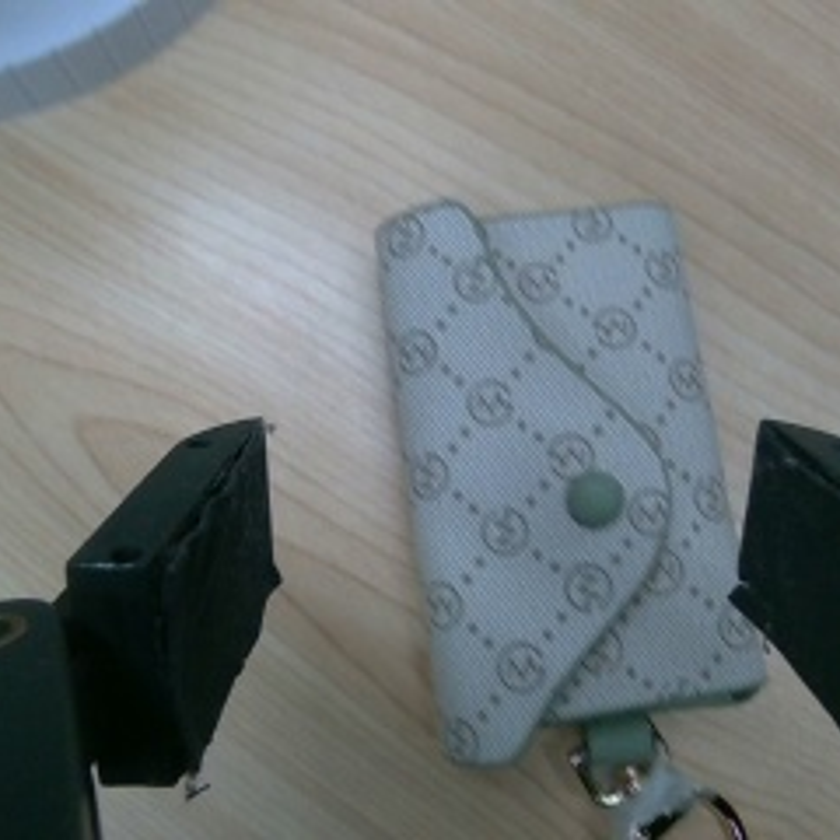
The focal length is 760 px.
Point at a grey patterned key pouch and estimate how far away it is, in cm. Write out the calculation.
Position in the image: (575, 544)
Endpoints: (415, 519), (720, 476)
Size in pixels = sqrt((720 - 415)^2 + (519 - 476)^2) = 308 px
Physical size ≈ 6.0 cm
Distance from the camera = focal length * physical size / size in pixels = 760 * 6.0 / 308 = 14.8 cm
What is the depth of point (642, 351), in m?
0.153
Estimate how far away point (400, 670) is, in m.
0.157
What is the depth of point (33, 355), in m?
0.166
